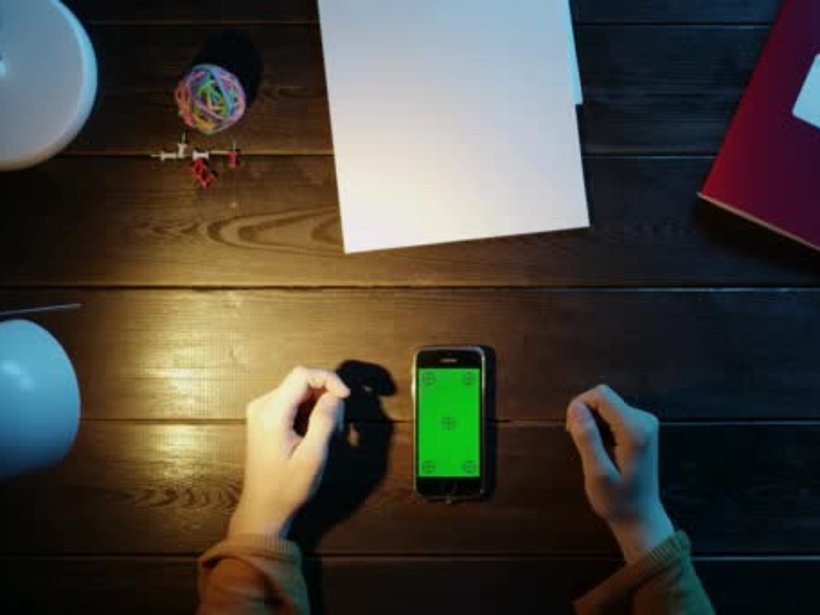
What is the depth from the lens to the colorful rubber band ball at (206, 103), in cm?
78.5
